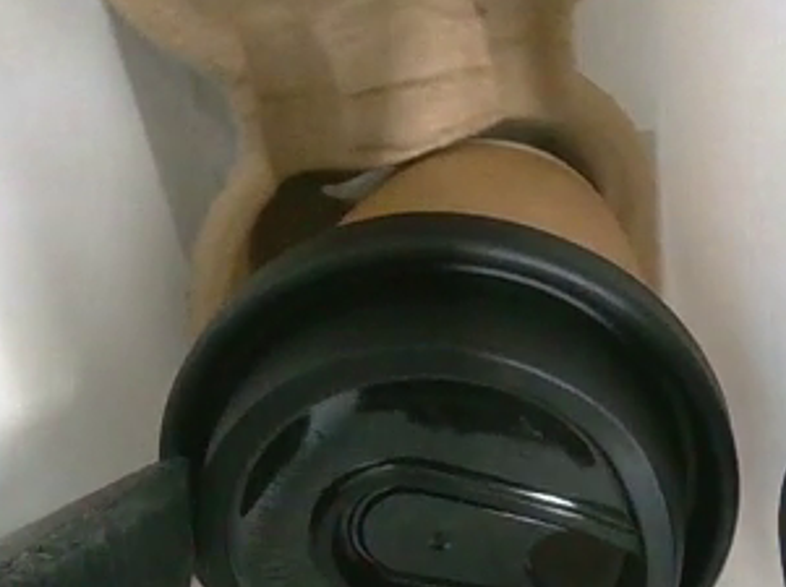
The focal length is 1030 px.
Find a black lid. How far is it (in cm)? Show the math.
Pixel: (455, 434)
Opposite edges: (197, 541), (718, 395)
Size in pixels = sqrt((718 - 197)^2 + (541 - 395)^2) = 541 px
Physical size: about 7.4 cm
Depth = focal length * physical size / size in pixels = 1030 * 7.4 / 541 = 14.1 cm
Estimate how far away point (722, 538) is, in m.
0.15
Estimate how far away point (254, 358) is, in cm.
13.7
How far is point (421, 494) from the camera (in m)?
0.14
